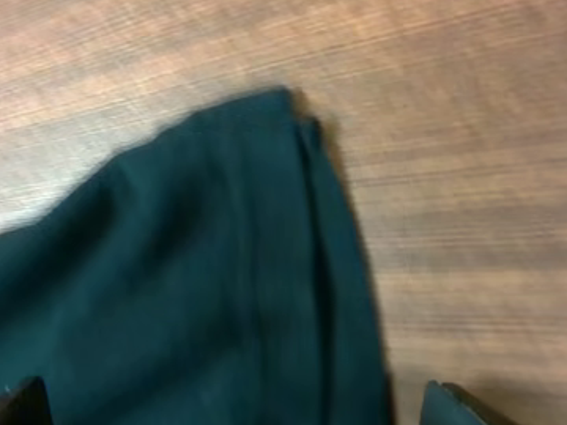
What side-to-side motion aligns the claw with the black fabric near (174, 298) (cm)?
It's 2.0 centimeters left.

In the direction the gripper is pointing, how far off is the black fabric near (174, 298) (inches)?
I'd say 1.7 inches.

